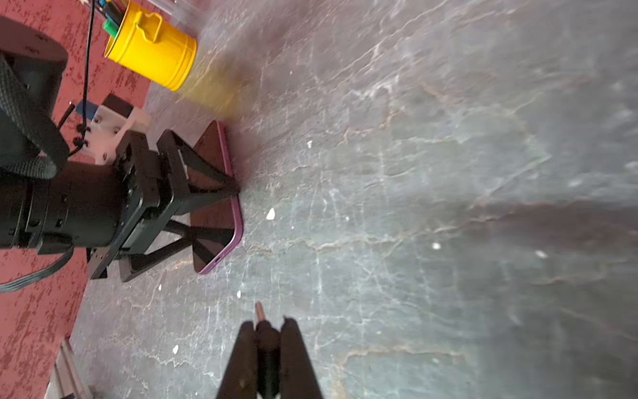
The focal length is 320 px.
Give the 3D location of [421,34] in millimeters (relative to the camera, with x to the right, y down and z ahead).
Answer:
(60, -92, 198)

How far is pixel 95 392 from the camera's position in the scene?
409mm

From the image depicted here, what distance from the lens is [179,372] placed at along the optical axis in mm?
286

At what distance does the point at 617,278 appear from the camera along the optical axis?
0.13 metres

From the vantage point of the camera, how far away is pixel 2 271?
1.667 feet

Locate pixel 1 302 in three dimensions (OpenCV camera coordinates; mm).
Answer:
(-571, 176, 515)

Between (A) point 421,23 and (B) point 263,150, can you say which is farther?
(B) point 263,150

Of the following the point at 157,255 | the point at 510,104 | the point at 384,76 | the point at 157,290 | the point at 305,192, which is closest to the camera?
the point at 510,104

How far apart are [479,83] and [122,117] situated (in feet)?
0.92

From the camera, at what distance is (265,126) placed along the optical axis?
0.951 ft

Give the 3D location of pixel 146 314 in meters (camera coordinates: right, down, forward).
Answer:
(-0.200, 0.124, 0.362)

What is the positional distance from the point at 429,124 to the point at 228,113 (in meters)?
0.23

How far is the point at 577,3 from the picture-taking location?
0.15m

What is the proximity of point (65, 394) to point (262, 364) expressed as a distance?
0.62 metres

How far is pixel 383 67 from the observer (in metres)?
0.21

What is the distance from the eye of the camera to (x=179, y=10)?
2.080 feet

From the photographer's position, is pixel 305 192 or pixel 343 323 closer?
pixel 343 323

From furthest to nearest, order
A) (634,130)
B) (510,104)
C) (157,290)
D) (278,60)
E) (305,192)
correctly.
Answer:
(157,290) > (278,60) > (305,192) > (510,104) > (634,130)

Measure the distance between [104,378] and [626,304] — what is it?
1.638ft

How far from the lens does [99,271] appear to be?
9.07 inches

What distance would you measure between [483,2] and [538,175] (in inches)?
3.61

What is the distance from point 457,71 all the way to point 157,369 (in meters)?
0.34

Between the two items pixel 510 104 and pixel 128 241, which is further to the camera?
pixel 128 241
